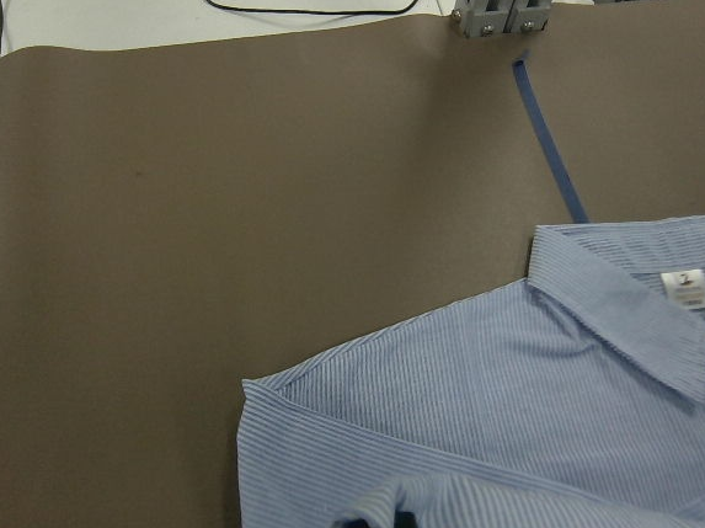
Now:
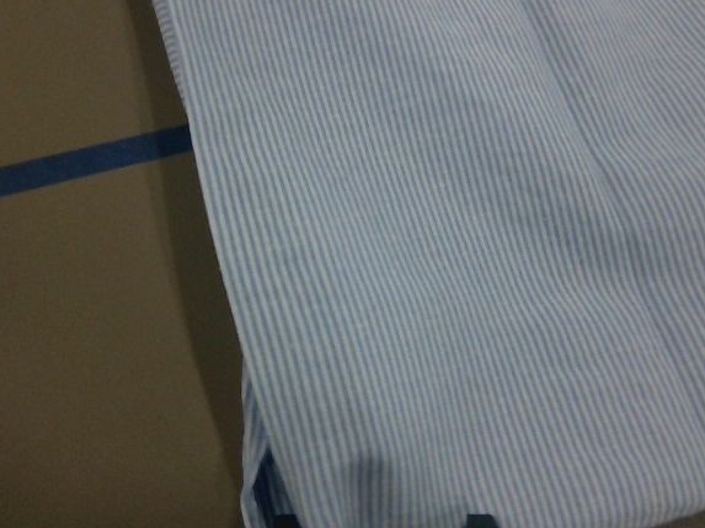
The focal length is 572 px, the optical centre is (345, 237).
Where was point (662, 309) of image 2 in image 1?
out of view
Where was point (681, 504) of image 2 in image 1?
out of view
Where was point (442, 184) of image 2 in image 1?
out of view
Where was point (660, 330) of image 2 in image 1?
out of view
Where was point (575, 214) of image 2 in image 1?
out of view
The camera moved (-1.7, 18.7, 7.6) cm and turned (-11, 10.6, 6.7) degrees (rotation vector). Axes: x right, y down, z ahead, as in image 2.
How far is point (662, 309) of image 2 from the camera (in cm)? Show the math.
Match in image 1: out of view, so can't triangulate
Depth ≈ 18.8 cm
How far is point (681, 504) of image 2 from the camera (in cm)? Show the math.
Match in image 1: out of view, so can't triangulate
Depth ≈ 16.8 cm
